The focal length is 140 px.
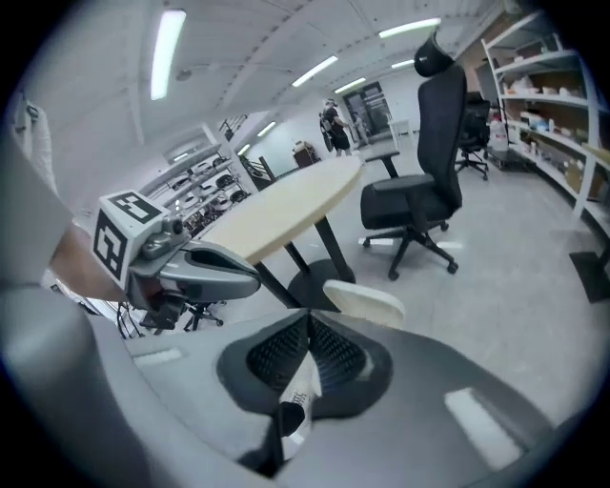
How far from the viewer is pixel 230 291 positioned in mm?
129

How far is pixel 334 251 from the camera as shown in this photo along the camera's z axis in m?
0.771

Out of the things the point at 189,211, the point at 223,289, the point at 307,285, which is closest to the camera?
the point at 223,289

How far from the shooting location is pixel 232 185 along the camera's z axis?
93.05 inches

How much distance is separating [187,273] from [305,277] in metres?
1.075

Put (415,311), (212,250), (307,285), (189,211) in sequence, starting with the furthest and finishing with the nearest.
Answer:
(189,211) > (307,285) > (415,311) > (212,250)

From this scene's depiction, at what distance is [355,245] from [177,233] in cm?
121.6

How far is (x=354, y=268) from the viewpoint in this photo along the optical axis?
1042mm

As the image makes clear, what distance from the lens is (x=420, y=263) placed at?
2.565 feet

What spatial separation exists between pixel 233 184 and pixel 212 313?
7.082 feet

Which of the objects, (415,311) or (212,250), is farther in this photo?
(415,311)

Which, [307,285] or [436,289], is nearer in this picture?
[436,289]

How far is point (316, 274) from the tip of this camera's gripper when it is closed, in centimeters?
102.6

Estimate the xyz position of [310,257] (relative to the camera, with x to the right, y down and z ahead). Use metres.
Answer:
(0.004, 0.178, 1.397)

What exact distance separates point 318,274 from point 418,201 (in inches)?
32.85

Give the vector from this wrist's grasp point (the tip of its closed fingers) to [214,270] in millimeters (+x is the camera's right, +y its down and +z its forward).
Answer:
(-90, -22, 24)

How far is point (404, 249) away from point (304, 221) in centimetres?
78.6

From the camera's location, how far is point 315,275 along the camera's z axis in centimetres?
110.7

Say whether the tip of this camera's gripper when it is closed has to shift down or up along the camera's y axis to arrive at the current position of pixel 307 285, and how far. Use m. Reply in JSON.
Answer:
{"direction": "down", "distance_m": 0.298}

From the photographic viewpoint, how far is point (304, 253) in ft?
4.879

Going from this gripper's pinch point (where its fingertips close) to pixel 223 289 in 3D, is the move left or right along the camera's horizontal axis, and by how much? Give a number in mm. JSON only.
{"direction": "left", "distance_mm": 78}

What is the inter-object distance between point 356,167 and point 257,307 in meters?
1.288

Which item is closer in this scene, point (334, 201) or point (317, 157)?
point (334, 201)

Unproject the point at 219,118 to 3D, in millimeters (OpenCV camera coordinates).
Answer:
(-1958, -2629, 2259)

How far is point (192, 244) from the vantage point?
0.150m

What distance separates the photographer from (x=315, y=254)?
1.403 meters

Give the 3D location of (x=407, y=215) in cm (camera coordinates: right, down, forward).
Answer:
(43.2, -10.5, 56.2)
